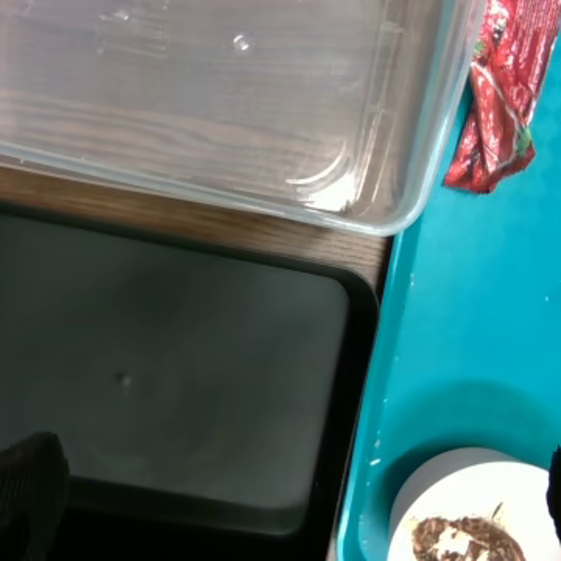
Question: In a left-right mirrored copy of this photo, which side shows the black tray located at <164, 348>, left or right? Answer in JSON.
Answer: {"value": "right"}

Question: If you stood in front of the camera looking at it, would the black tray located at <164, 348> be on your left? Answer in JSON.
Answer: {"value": "no"}

